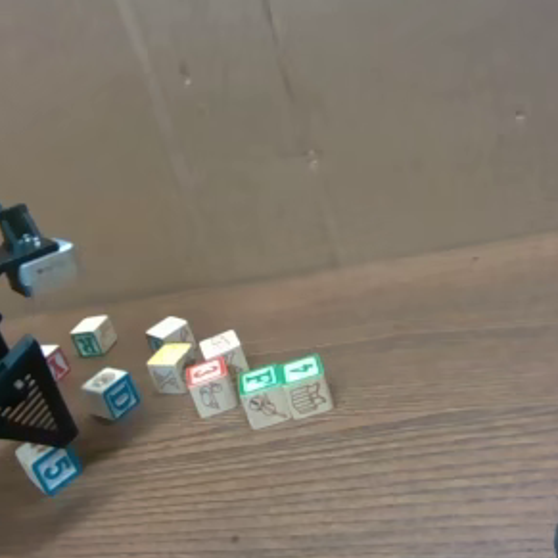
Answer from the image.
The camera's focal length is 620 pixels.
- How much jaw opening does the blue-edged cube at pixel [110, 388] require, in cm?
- 4.1 centimeters
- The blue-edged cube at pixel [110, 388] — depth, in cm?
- 50.3 centimeters
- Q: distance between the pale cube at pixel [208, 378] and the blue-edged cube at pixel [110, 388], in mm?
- 92 millimeters
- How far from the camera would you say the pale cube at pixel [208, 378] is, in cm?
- 46.5 centimeters
